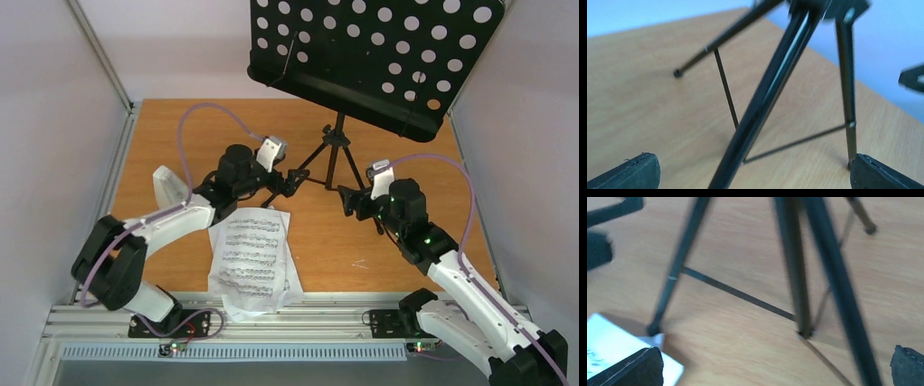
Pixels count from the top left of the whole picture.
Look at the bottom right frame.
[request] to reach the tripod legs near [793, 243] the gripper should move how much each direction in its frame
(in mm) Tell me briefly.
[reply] 12 mm right, 2 mm up and 116 mm forward in the hand's frame.
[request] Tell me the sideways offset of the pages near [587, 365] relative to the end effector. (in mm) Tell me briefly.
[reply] For the pages near [587, 365]: 227 mm left.
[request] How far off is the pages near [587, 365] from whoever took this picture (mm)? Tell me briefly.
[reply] I'd estimate 317 mm.
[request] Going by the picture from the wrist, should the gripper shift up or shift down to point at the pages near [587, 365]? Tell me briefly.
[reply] I'd say down.
